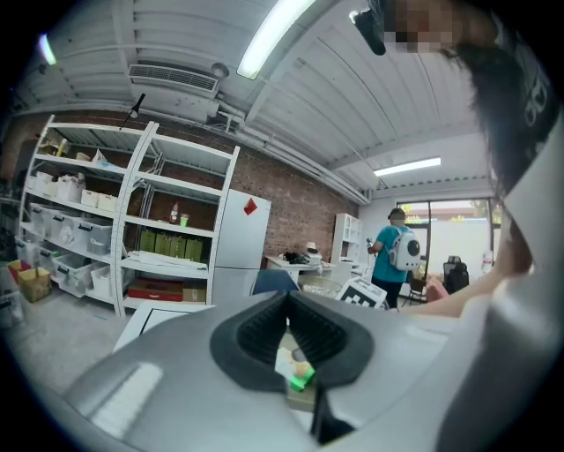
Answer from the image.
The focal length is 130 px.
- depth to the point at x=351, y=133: 1.72 m
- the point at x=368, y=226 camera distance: 3.45 m
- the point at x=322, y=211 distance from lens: 2.91 m
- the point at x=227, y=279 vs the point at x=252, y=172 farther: the point at x=252, y=172
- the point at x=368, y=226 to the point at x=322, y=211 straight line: 1.69 m
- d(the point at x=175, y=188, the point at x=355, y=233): 3.67 m
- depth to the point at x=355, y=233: 3.19 m
